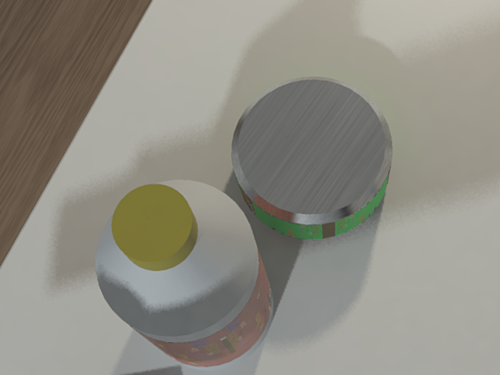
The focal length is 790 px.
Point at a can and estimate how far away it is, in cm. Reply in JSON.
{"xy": [312, 157], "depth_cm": 41.3}
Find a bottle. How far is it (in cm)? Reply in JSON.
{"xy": [186, 273], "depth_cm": 30.4}
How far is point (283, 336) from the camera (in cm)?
41.7
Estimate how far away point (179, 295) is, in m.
0.308
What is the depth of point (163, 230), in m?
0.289
